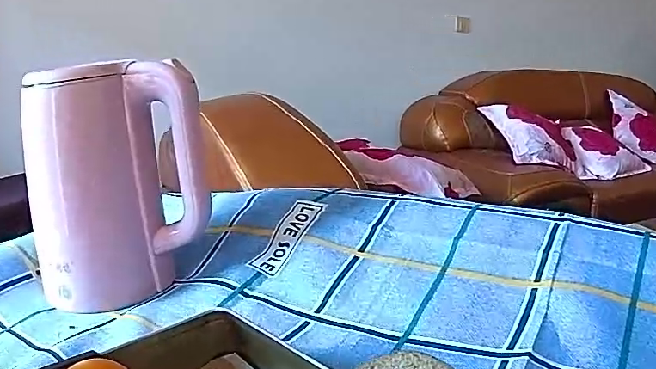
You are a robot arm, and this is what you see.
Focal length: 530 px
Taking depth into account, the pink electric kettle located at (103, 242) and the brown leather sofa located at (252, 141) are 0.881 m apart.
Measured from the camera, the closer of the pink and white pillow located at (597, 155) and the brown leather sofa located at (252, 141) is the brown leather sofa.
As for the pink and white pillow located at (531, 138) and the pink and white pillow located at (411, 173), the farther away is the pink and white pillow located at (531, 138).
